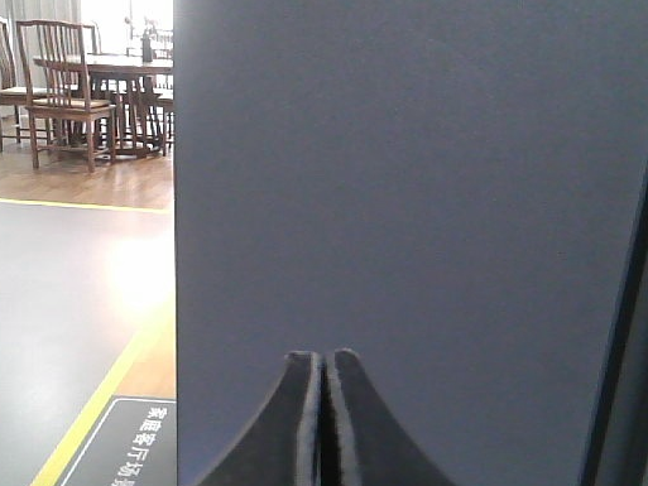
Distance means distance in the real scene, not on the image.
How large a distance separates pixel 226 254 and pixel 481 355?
0.239 m

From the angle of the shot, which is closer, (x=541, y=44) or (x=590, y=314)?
(x=541, y=44)

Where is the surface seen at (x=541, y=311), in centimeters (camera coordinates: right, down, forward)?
(18.6, 5.9, 53.6)

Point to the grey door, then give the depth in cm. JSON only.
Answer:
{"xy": [426, 211], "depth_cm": 51.6}

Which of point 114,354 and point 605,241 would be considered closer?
point 605,241

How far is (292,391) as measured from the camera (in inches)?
3.87

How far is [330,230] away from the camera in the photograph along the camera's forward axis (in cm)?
52.1

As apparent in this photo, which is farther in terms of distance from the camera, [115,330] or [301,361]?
[115,330]

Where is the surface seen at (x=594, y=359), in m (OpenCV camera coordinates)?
(0.237, 0.102, 0.549)

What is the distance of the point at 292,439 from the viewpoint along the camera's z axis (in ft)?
0.278

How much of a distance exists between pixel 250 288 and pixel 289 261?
0.042 meters

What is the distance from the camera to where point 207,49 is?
0.485 meters

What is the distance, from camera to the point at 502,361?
550 millimetres

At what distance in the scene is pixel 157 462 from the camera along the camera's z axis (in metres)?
1.555

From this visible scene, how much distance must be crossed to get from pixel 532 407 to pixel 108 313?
2001 mm

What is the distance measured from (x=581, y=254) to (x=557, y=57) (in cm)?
16.1

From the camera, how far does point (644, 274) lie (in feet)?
1.704

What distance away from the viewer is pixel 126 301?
7.851ft
